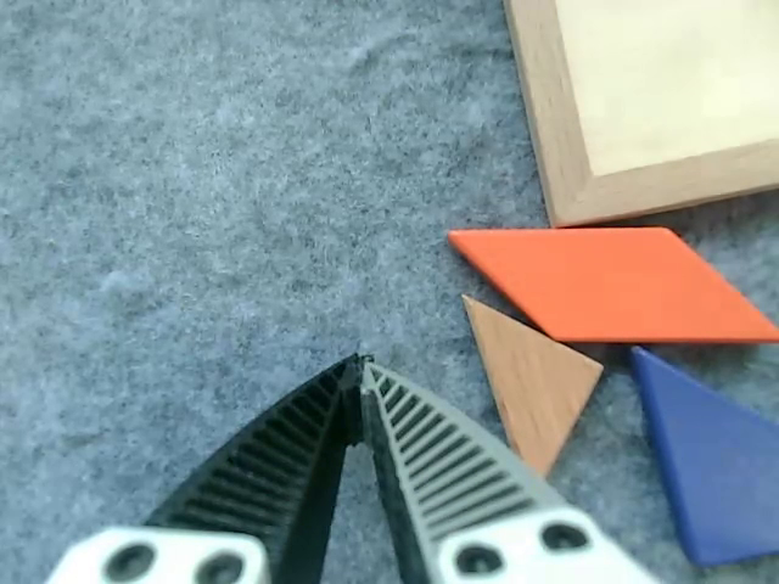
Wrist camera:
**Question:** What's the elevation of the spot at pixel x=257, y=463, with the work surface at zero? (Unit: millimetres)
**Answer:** 41

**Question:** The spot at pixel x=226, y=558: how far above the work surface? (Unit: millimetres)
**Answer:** 62

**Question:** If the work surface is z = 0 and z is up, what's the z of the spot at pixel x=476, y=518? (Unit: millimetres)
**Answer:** 51

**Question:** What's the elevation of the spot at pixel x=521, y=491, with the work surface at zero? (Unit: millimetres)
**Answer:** 46

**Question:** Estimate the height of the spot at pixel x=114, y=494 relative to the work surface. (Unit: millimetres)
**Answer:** 0

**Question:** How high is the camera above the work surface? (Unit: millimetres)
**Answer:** 133

